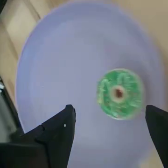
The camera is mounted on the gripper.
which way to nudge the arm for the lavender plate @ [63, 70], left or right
For the lavender plate @ [63, 70], it's left.
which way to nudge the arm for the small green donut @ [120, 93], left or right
For the small green donut @ [120, 93], it's right.
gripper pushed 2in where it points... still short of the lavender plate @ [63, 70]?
yes
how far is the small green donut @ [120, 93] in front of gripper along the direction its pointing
Around 4.0cm forward.
